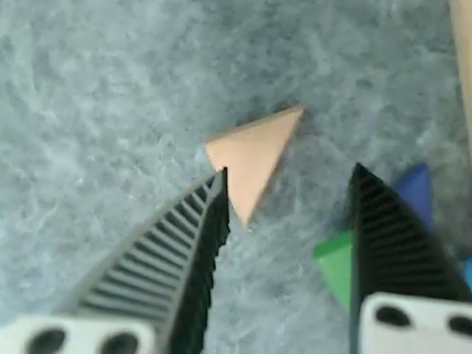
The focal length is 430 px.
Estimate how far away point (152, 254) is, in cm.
9.1
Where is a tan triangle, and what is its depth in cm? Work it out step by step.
Location: (253, 155)
Opposite edges: (216, 138), (276, 168)
Size in the image = √((276 - 216)² + (168 - 138)²) = 67 px
Real size ≈ 2.3 cm
Distance from the camera = focal length × real size / size in the image = 430 × 2.3 / 67 = 14.8 cm
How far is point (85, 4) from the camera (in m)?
0.140
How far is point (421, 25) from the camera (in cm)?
13.9
